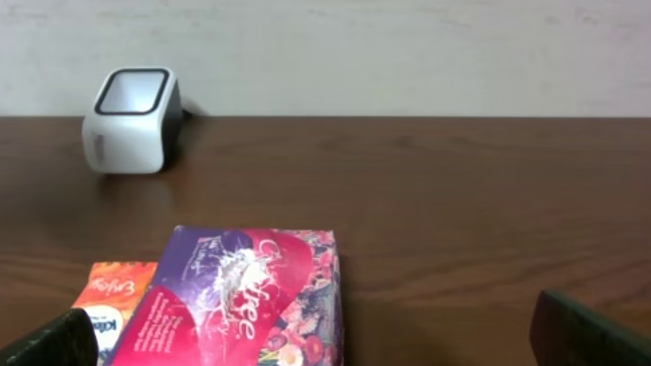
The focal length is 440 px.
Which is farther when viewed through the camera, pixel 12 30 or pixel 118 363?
pixel 12 30

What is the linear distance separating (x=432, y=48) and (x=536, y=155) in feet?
0.584

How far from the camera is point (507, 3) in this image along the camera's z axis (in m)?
0.515

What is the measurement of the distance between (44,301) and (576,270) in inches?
16.23

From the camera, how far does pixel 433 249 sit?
1.226 feet

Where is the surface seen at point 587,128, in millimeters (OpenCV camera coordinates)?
(339, -70, 577)

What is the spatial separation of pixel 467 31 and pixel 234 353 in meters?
0.469

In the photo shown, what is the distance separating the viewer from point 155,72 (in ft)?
1.621

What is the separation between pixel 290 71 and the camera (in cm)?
56.3

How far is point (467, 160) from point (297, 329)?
0.342 m

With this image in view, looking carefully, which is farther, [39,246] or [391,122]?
[391,122]

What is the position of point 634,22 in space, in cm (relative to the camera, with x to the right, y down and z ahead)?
(36.3, -19.0, 52.5)

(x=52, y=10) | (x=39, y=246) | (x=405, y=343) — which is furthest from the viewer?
(x=52, y=10)

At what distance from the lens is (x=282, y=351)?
219 millimetres

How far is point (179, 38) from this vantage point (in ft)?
1.777

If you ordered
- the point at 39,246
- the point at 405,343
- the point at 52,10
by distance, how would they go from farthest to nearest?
the point at 52,10
the point at 39,246
the point at 405,343

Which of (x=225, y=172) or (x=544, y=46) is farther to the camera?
(x=544, y=46)

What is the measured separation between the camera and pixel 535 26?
0.529 meters

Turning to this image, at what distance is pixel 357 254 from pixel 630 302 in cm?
20.1

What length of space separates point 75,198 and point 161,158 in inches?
3.70

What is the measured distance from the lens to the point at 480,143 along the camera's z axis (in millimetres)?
540

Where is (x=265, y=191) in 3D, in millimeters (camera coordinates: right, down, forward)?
(-62, 9, 446)

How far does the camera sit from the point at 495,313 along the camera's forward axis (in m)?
0.315
